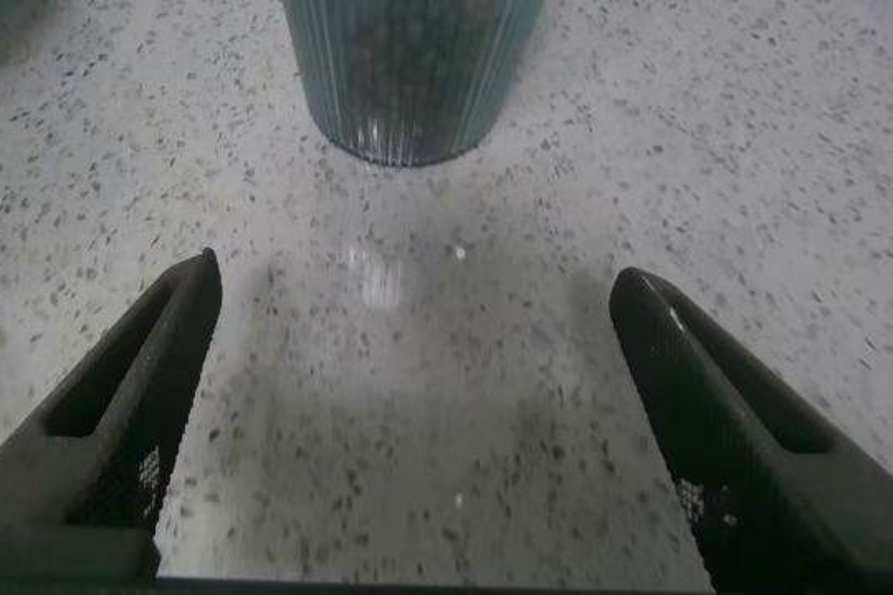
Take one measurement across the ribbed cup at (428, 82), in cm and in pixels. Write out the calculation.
True size ≈ 6.4 cm
Endpoints: (303, 82), (508, 82)
Size in the image = 508 − 303 = 205 px
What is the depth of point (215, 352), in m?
0.155
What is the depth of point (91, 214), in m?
0.174
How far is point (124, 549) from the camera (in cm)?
6.1
